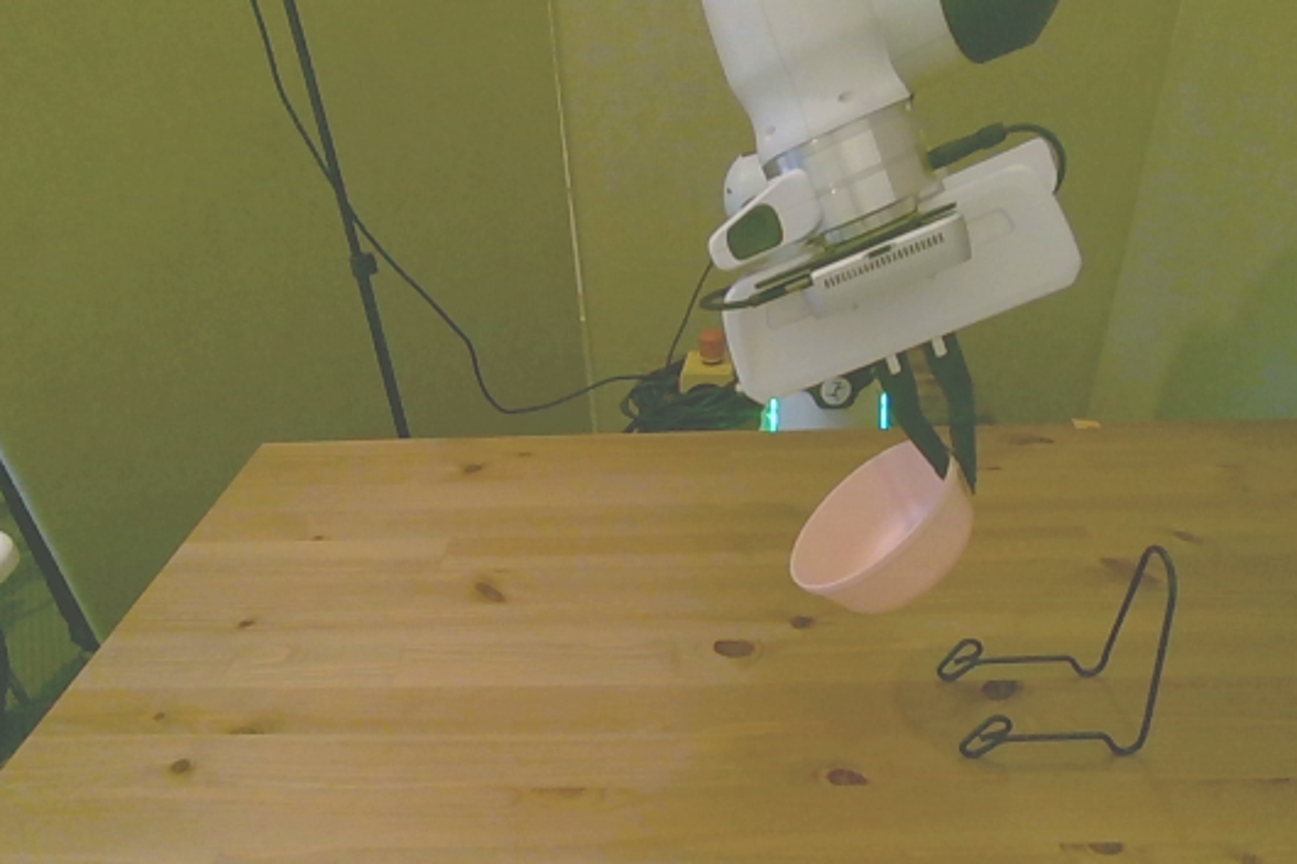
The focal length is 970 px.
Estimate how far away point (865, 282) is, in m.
0.542
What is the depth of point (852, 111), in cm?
49.0
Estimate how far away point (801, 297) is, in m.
0.550
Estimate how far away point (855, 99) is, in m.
0.490
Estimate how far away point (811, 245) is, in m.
0.535
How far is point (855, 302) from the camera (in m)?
0.544
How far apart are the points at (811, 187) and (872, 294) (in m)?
0.071
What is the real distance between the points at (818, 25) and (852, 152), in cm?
6.2
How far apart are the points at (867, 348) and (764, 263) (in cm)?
7.6
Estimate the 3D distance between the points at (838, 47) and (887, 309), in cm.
13.8
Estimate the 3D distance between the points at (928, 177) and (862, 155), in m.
0.043
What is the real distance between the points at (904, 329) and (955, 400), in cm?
5.3
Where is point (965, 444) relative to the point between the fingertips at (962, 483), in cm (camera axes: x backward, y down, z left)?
1.9, -2.3, 0.4
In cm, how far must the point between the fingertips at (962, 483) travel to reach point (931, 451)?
3.3
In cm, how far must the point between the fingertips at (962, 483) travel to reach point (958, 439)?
3.3
